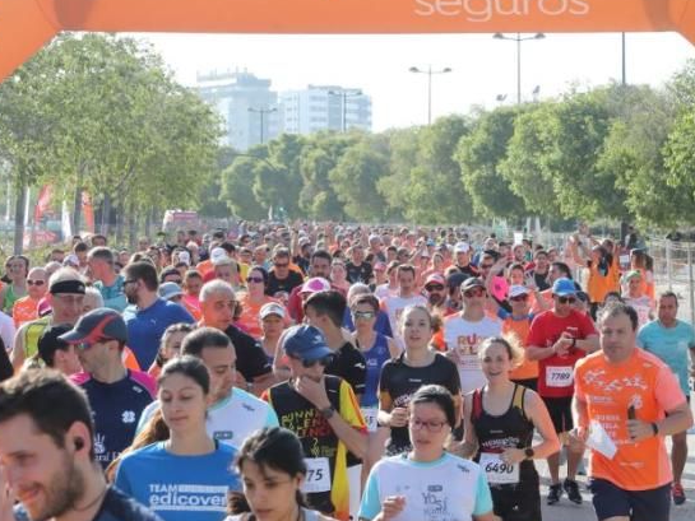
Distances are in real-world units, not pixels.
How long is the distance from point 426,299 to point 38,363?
882 centimetres

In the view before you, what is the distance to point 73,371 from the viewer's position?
7339 mm

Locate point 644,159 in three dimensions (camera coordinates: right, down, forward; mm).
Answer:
(9983, -3382, 54562)

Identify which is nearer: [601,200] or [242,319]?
[242,319]

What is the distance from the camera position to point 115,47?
4157cm

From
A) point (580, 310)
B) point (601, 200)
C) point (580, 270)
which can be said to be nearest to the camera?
point (580, 310)

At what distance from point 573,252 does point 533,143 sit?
1712 inches

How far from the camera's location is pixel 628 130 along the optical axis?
187ft

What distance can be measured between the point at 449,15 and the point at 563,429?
3.55 meters

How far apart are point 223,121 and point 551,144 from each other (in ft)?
49.1

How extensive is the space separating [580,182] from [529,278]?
154 feet

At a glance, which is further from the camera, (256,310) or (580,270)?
(580,270)

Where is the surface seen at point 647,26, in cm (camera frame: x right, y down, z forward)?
(250, -195, 1355)

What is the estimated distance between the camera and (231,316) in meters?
9.45

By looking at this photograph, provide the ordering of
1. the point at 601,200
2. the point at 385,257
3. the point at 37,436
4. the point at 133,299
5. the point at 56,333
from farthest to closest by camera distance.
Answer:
the point at 601,200
the point at 385,257
the point at 133,299
the point at 56,333
the point at 37,436

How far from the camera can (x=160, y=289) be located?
39.0 feet

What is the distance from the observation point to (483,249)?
2717cm

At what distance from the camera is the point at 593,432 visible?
27.9 feet

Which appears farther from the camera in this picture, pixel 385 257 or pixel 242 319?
pixel 385 257

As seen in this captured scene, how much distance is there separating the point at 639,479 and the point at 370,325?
3487mm

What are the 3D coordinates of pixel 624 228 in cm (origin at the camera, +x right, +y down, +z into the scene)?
(1149, -132, 6734)

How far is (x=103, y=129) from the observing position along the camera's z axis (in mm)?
38920

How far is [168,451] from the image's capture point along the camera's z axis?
18.4 ft
